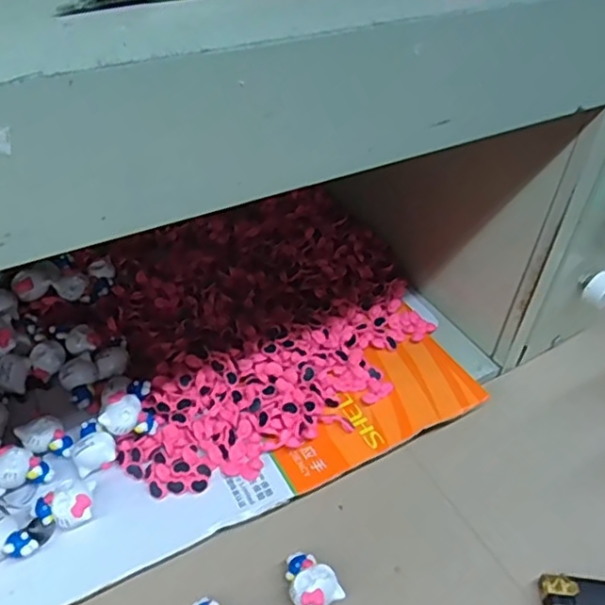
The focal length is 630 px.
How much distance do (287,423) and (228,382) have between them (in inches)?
2.02

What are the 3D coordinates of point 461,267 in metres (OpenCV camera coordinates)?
(0.118, -0.026, 0.472)

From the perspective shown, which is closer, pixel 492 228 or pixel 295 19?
pixel 295 19

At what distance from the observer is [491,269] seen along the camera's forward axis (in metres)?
0.45

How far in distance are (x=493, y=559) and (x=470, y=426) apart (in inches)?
3.51

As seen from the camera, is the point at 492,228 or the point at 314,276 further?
the point at 314,276

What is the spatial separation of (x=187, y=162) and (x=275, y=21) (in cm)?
5.8

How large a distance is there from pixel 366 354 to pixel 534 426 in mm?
134

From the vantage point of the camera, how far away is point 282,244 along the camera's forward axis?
530mm

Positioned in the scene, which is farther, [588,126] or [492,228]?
[492,228]

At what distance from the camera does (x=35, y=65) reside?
0.18 metres

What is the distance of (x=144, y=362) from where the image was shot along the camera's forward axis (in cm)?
43.2

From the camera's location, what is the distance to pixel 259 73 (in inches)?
8.22

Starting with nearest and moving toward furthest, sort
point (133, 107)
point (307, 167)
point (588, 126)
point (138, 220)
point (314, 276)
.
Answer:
point (133, 107)
point (138, 220)
point (307, 167)
point (588, 126)
point (314, 276)

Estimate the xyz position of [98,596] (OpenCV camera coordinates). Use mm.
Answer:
(-109, 157, 338)

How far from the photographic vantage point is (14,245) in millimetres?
199

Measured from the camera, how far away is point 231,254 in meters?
0.52

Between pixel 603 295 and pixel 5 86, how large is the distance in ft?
1.32

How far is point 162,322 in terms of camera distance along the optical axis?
46.5cm

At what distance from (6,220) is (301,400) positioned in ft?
0.84

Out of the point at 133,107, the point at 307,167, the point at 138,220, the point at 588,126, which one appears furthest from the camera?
the point at 588,126

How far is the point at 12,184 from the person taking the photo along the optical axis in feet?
0.61

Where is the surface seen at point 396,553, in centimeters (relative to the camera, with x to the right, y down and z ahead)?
(5.5, 14.7, 37.5)
